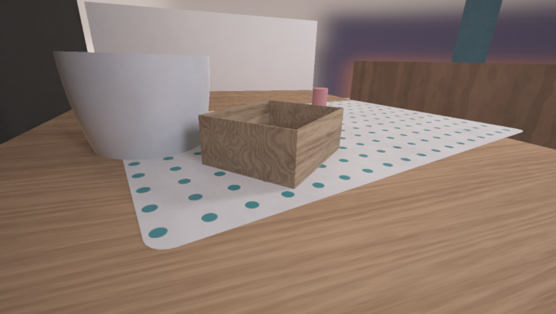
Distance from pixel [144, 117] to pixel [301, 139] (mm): 177
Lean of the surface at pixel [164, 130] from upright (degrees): 11
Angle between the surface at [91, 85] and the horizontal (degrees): 87
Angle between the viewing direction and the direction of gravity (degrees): 70
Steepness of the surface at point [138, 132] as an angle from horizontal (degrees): 79
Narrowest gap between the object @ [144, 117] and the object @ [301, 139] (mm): 36
